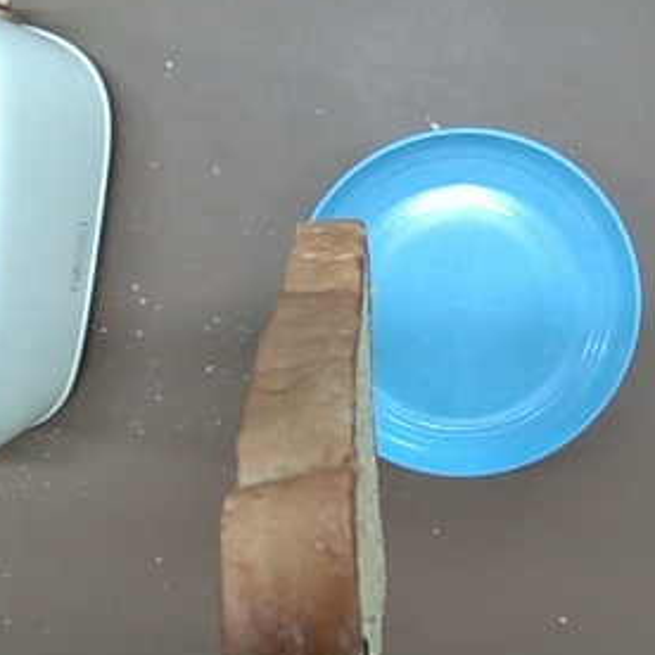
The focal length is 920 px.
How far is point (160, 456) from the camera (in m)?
0.565
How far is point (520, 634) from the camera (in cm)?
57.8
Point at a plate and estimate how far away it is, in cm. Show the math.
Pixel: (504, 269)
Endpoints: (445, 129), (536, 459)
Apparent size = √((536 - 445)² + (459 - 129)²) = 342 px
Physical size ≈ 19.4 cm
Depth = focal length · physical size / apparent size = 920 · 19.4 / 342 = 52.2 cm
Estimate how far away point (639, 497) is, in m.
0.560
